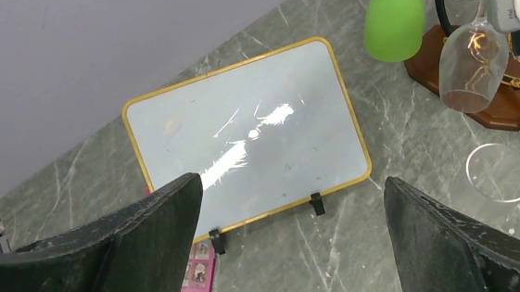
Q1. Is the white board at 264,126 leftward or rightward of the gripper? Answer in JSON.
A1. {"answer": "left"}

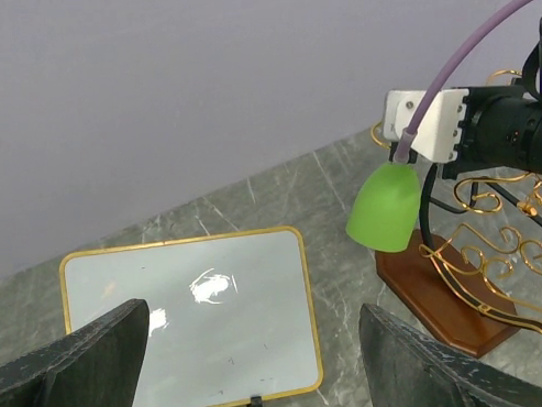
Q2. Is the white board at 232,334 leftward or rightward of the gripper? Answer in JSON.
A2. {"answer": "left"}

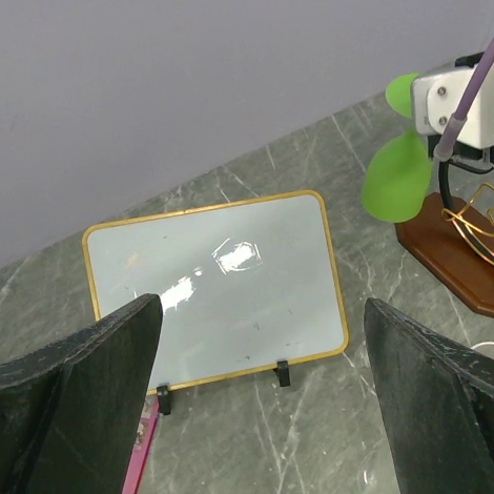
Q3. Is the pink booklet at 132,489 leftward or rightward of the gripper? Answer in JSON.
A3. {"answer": "left"}

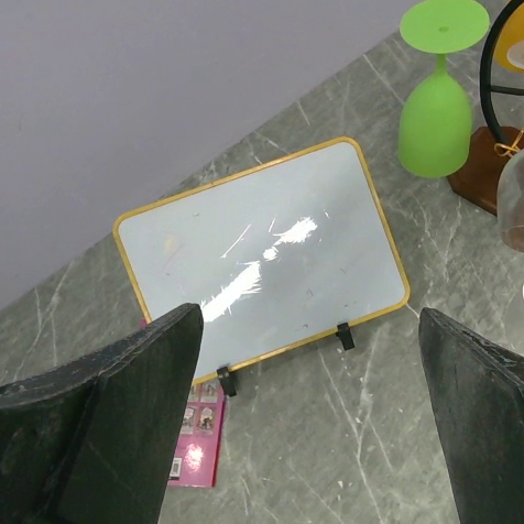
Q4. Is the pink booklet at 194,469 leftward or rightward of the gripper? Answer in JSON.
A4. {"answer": "left"}

